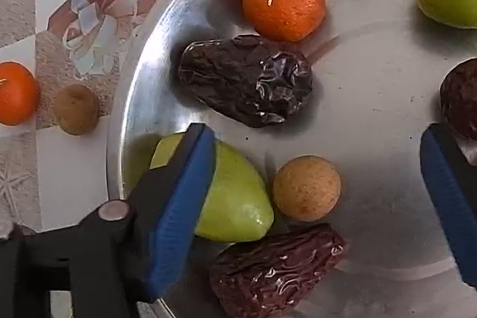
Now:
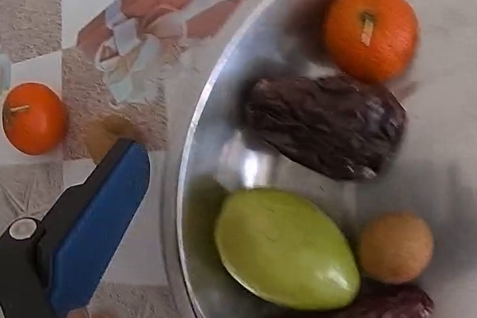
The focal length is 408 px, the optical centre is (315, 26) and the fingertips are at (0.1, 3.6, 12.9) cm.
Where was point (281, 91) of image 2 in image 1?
[204, 51]
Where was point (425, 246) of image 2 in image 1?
[330, 184]
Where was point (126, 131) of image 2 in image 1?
[86, 97]
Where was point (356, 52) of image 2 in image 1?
[265, 14]
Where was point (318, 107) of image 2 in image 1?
[232, 61]
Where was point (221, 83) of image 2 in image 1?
[156, 48]
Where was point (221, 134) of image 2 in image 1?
[158, 93]
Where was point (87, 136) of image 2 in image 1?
[55, 105]
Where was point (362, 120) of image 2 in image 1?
[268, 70]
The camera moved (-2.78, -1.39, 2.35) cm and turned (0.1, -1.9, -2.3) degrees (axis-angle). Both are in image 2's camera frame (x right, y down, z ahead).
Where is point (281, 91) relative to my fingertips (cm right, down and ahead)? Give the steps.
In image 1: (204, 51)
Lens distortion: small
With the camera's turn undone = (204, 51) rotated by (-0.1, 1.9, 2.3) degrees = (217, 47)
Shift in x = 217 - 281 = -64 px
Pixels from centre = 217 - 315 = -98 px
Depth = (focal length * move right - pixels from centre * move ahead) / shift = (408 * (-2.78) - (-98) * 2.35) / (-64) = (-1134.24 - (-230.3)) / (-64) = -903.94 / (-64) = 14.1 cm
Right of the camera = (x - centre x) * depth / focal length = (281 - 315) * 14.1 / 408 = -1.2 cm
Down from the camera = (y - centre y) * depth / focal length = (91 - 26) * 14.1 / 408 = 2.2 cm
From the fingertips = (right, down, depth) - fingertips = (-1.2, 2.2, 14.1) - (0.1, 3.6, 12.9) = (-1.3, -1.4, 1.2) cm
Would closing now pinch that exact spot? maybe
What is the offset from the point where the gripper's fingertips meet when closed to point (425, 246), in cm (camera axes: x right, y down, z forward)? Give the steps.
In image 1: (330, 184)
Lens distortion: too large to triangulate
Estimated depth ≈ 11.6 cm
Right of the camera ≈ 3.6 cm
Down from the camera ≈ 7.2 cm
From the fingertips = (right, down, depth) - fingertips = (3.6, 7.2, 11.6) - (0.1, 3.6, 12.9) = (3.5, 3.6, -1.3) cm
Would closing now pinch that exact spot? no
